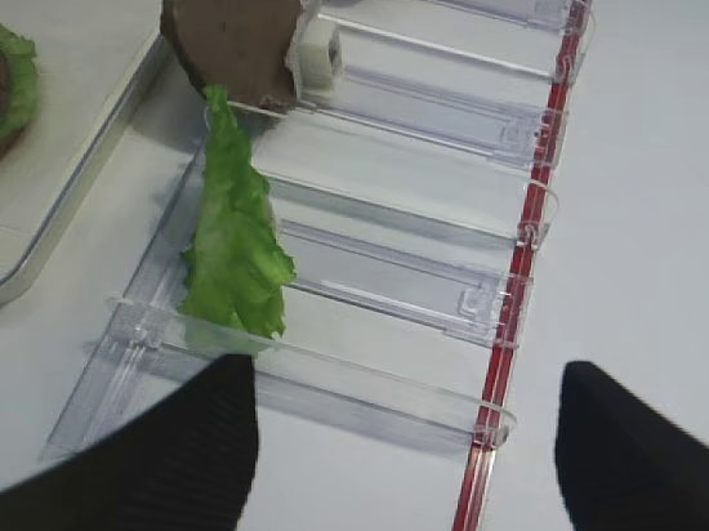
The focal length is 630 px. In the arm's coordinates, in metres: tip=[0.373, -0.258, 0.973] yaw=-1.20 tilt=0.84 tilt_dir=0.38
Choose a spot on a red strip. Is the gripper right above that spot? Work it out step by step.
Red strip: pixel (482, 454)
Spot straight below the gripper: (416, 492)
Gap right in the picture: about 0.030 m
Gap up in the picture: about 0.016 m
Picture right, in the arm's axes = (cos(yaw), sin(yaw)) = (cos(-1.20), sin(-1.20)) = (0.362, -0.932)
Picture up, in the arm's axes = (-sin(yaw), cos(yaw)) = (0.932, 0.362)
Move = gap right * picture right + gap up * picture up = 0.030 * (0.362, -0.932) + 0.016 * (0.932, 0.362) = (0.026, -0.022) m
New position = tip + move = (0.373, -0.258) + (0.026, -0.022) = (0.399, -0.280) m
Length of the move = sqrt(0.026^2 + (-0.022)^2) = 0.034 m
Lined up (within 0.02 m)? 0.034 >= 0.02, so no
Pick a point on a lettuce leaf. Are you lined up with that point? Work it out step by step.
Lettuce leaf: pixel (18, 50)
Spot straight below the gripper: (416, 492)
Gap right in the picture: about -0.212 m
Gap up in the picture: about 0.219 m
Picture right, in the arm's axes = (cos(yaw), sin(yaw)) = (cos(-1.20), sin(-1.20)) = (0.362, -0.932)
Picture up, in the arm's axes = (-sin(yaw), cos(yaw)) = (0.932, 0.362)
Move = gap right * picture right + gap up * picture up = -0.212 * (0.362, -0.932) + 0.219 * (0.932, 0.362) = (0.127, 0.277) m
New position = tip + move = (0.373, -0.258) + (0.127, 0.277) = (0.500, 0.019) m
Length of the move = sqrt(0.127^2 + 0.277^2) = 0.305 m
Lined up (within 0.02 m)? 0.305 >= 0.02, so no
